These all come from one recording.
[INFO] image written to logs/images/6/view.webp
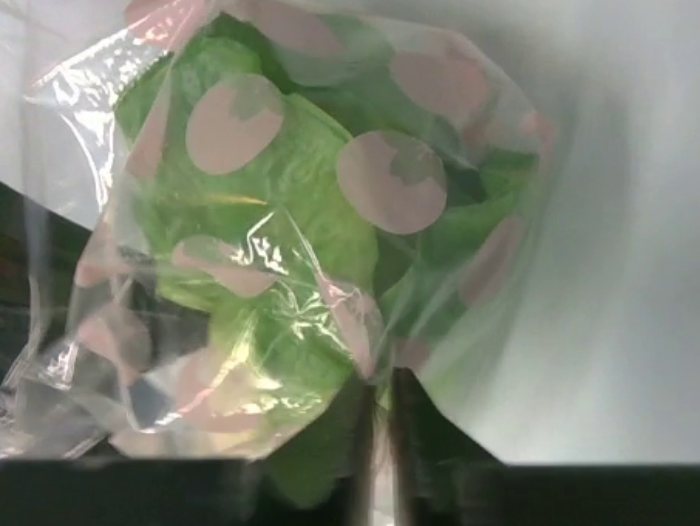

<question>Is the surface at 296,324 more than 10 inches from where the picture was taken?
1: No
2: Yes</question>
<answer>1</answer>
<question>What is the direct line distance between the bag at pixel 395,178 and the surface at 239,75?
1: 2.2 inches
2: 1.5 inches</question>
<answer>1</answer>
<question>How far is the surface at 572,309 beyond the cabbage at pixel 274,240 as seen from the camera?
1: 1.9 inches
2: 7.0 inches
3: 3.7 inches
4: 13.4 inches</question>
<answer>1</answer>
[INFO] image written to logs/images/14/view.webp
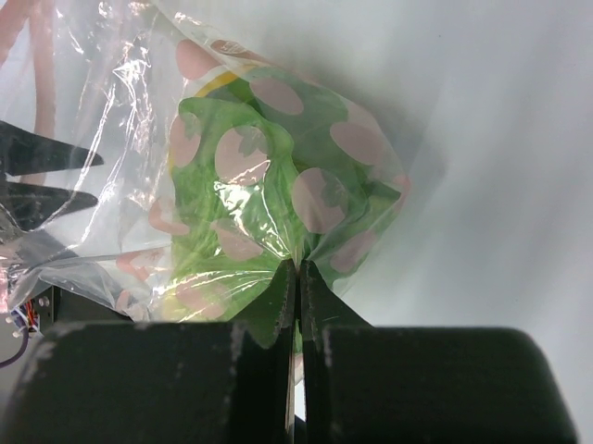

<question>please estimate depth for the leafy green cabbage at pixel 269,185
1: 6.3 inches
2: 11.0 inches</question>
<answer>1</answer>
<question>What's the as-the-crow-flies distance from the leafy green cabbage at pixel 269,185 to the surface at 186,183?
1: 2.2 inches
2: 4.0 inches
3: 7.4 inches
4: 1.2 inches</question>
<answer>1</answer>
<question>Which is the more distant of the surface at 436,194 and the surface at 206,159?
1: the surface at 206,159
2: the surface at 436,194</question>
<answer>2</answer>
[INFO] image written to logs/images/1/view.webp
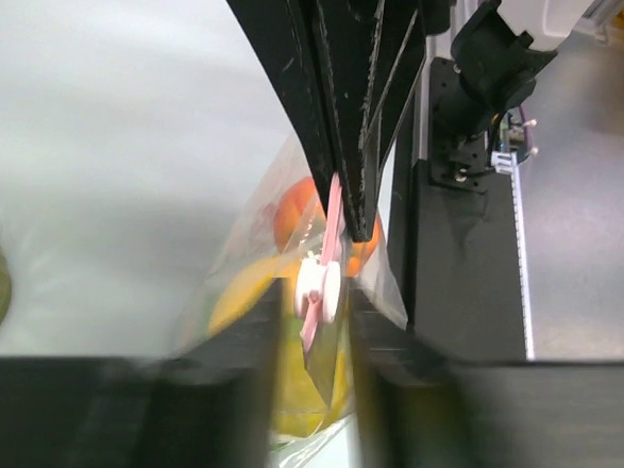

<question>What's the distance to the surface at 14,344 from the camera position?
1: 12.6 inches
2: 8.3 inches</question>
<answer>1</answer>
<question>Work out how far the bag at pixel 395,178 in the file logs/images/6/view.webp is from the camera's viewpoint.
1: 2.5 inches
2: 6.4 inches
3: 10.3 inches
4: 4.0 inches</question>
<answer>2</answer>
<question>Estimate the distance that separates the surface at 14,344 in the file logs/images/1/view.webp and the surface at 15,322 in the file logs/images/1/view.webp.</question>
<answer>0.7 inches</answer>
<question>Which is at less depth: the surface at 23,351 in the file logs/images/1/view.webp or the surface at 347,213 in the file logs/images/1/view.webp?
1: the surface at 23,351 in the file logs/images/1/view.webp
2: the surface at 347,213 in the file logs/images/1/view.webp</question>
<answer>2</answer>
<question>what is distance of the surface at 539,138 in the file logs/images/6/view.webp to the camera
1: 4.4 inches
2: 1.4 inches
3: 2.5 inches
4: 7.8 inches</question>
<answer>4</answer>
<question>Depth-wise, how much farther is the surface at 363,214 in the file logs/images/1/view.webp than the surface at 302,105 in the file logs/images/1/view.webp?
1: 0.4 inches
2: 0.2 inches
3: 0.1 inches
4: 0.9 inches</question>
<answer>4</answer>
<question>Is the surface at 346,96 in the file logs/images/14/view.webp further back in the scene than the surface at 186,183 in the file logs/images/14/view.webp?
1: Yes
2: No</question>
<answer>1</answer>
